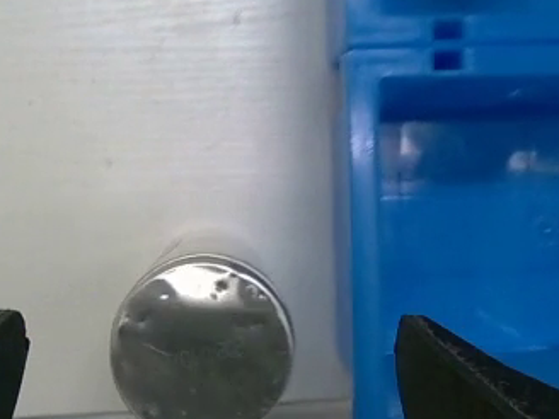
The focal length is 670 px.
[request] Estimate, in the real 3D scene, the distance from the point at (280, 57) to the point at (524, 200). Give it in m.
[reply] Around 0.148 m
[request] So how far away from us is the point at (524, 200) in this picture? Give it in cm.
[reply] Around 36.2 cm
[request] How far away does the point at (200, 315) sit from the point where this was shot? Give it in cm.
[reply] Around 20.1 cm
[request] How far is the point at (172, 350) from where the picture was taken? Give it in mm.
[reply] Around 200 mm
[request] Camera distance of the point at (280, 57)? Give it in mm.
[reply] Around 351 mm
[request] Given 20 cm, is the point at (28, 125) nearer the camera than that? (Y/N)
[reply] N
